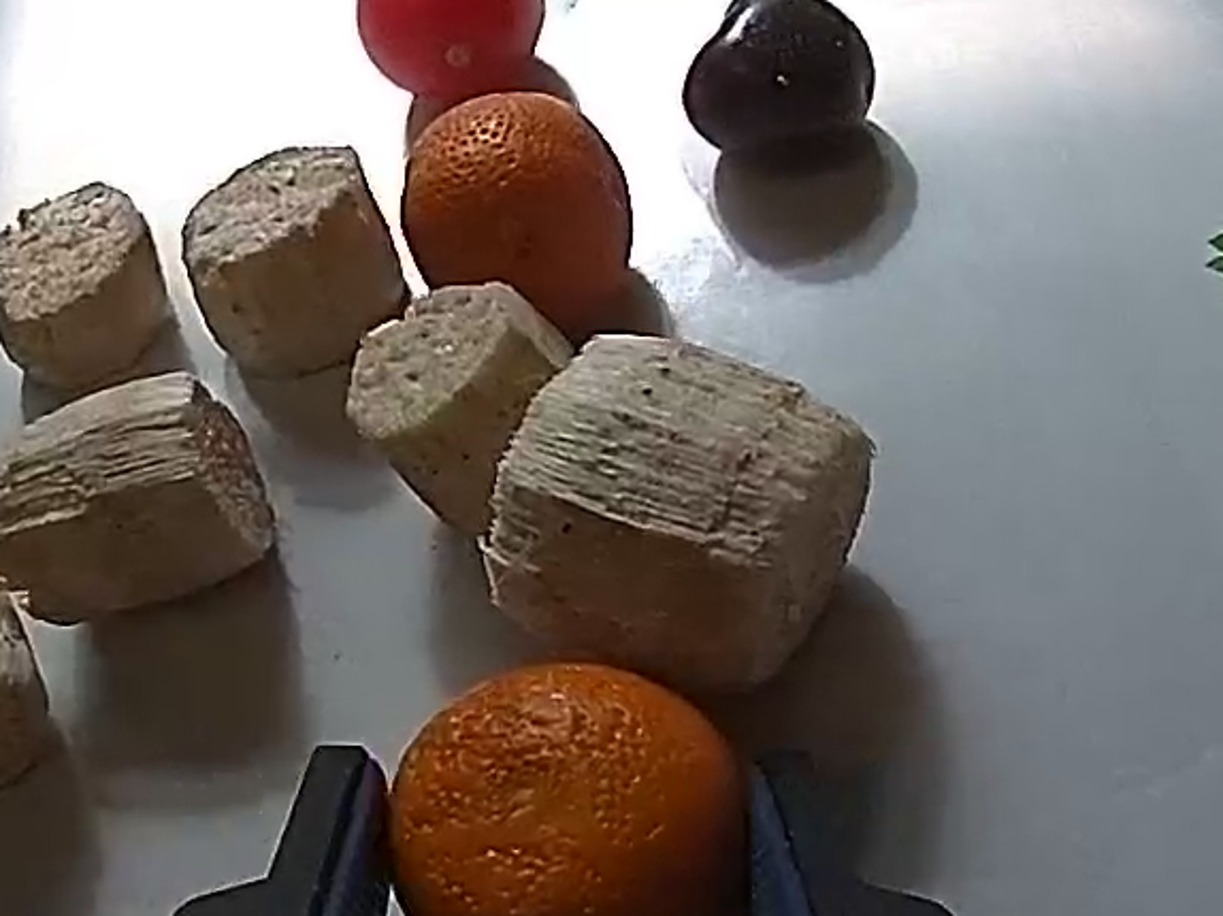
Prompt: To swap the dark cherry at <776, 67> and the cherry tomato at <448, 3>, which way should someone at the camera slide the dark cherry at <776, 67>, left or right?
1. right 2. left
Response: 2. left

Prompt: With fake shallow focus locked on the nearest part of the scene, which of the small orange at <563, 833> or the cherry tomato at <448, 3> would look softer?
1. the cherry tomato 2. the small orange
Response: 1. the cherry tomato

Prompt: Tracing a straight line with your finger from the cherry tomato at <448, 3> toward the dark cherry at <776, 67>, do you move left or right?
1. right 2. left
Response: 1. right

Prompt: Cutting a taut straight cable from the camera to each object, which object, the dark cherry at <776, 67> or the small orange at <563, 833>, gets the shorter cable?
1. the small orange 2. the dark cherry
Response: 1. the small orange

